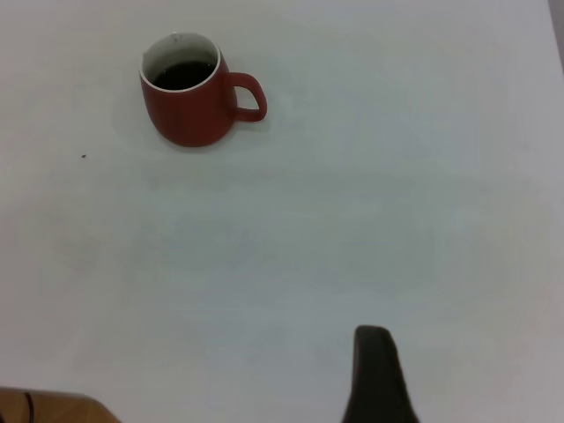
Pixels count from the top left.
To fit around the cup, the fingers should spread 9 centimetres.
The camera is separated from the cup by 52 centimetres.
